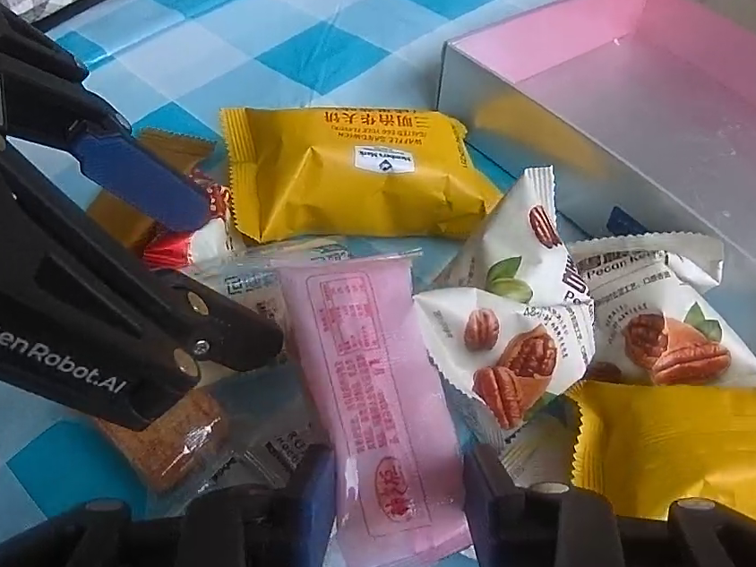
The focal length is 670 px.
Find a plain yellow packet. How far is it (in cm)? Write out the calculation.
Position in the image: (312, 168)
Edge pixels: (230, 175), (477, 171)
Size in pixels = sqrt((477 - 230)^2 + (175 - 171)^2) = 247 px
Actual size ≈ 10.0 cm
Depth = focal length * actual size / size in pixels = 670 * 10.0 / 247 = 27.1 cm
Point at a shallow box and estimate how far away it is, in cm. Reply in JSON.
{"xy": [670, 120], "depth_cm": 35.0}
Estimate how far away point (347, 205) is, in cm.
25.9
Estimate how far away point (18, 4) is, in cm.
32.8
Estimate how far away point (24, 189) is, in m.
0.117
